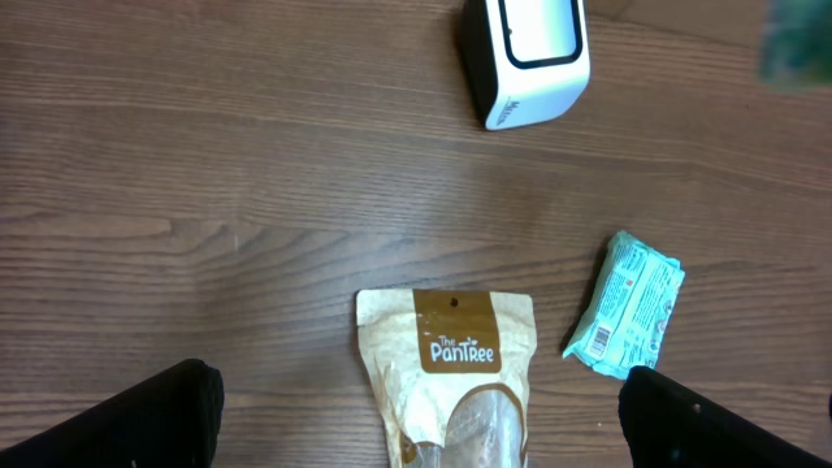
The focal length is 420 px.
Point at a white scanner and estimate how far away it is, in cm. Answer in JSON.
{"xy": [524, 46], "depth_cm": 32.9}
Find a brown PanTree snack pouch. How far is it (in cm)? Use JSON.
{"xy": [446, 339], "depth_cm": 31.5}
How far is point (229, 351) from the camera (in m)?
0.307
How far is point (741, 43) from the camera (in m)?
0.488
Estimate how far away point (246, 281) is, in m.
0.318
